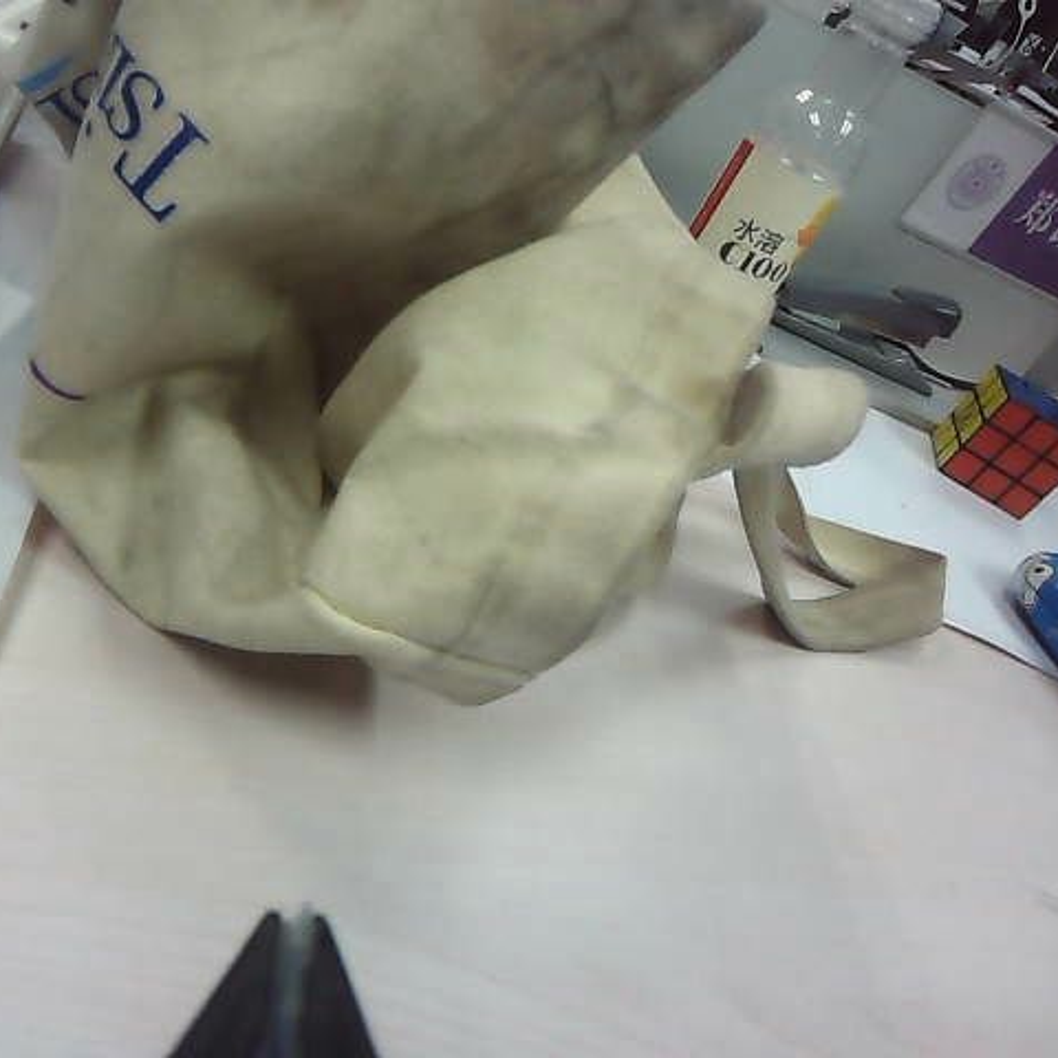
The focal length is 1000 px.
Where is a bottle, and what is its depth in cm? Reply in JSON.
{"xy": [765, 210], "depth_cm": 57.0}
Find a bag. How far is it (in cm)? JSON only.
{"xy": [384, 406], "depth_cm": 25.0}
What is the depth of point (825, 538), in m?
0.480
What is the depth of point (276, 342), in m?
0.272
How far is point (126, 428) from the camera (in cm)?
27.0
